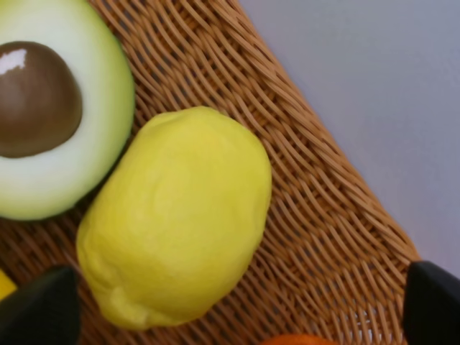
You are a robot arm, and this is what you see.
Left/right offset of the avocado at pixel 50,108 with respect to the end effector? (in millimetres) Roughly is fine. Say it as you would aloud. Sixty millimetres to the left.
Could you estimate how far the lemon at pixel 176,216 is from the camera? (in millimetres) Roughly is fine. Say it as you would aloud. One hundred thirty-three millimetres.
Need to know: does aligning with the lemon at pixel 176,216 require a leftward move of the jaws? Yes.
